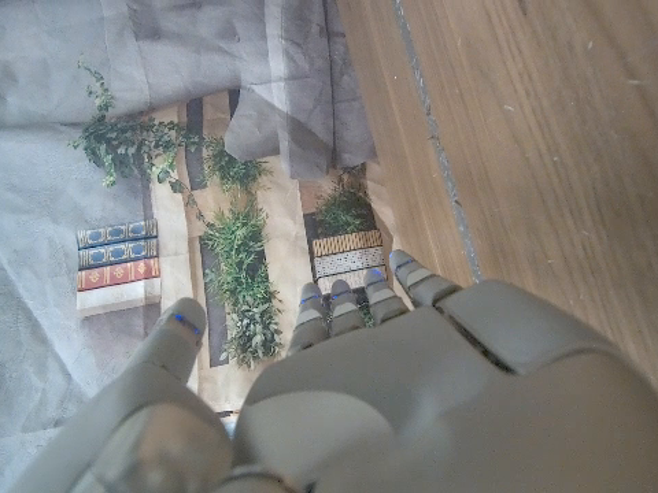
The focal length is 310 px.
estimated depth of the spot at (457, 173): 25.5 centimeters
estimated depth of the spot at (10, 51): 62.8 centimeters
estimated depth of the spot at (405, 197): 43.3 centimeters
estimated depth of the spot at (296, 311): 50.8 centimeters
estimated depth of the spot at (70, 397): 49.8 centimeters
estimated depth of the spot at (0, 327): 52.3 centimeters
